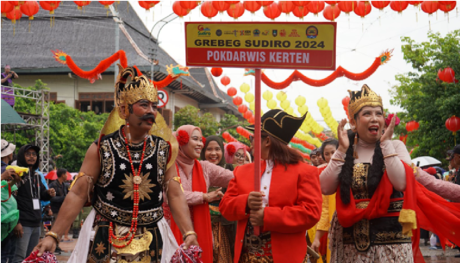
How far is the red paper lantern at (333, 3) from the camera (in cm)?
1297.7
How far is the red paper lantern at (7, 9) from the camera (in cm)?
1210.9
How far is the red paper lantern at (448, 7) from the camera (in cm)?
1238.3
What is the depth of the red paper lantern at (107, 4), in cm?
1283.6
